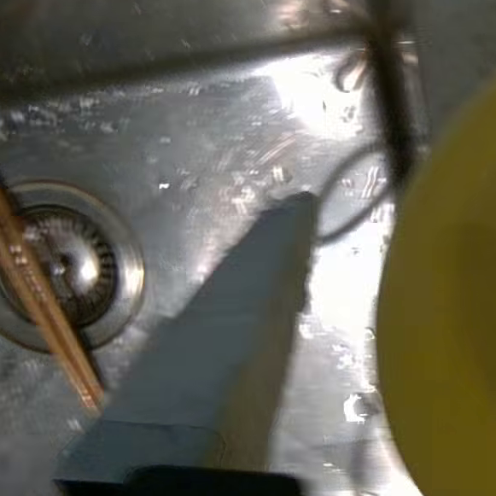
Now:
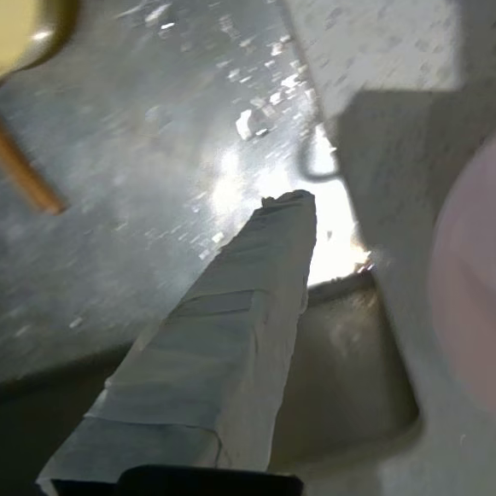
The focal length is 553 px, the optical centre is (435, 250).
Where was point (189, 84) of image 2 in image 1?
[298, 349]
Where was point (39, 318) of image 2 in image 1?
out of view
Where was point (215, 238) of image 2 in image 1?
out of view
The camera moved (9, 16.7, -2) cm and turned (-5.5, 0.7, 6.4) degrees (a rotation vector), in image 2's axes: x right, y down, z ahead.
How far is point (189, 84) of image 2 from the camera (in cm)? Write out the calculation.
In image 1: (298, 349)
Lens distortion: small
Without the rotation = (298, 349) rotated by (5.5, -0.7, -6.4) degrees = (302, 310)
Shift in y = 310 - 84 = 226 px
Pixels from centre = 310 - 250 = 60 px
Depth = (focal length * move down - pixels from centre * move ahead) / shift = (553 * 16.7 - 60 * (-2)) / 226 = (9235.1 - (-120)) / 226 = 9355.1 / 226 = 41.4 cm
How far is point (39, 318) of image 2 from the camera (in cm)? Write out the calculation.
In image 1: out of view, so can't triangulate
Estimated depth ~ 44.0 cm
